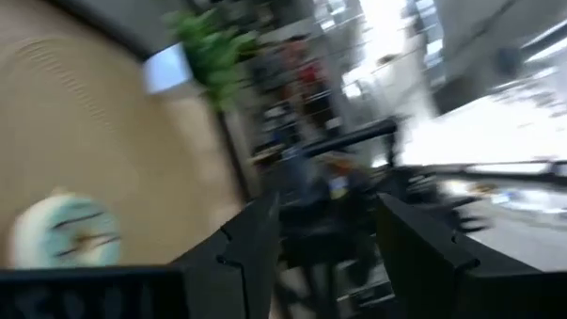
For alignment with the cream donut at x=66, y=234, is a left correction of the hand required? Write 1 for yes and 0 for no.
1
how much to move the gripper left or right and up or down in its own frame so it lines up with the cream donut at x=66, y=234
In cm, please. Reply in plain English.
Go 18.8 centimeters to the left and 8.0 centimeters down.
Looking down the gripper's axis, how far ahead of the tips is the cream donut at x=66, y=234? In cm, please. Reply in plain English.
Approximately 9.3 centimeters.
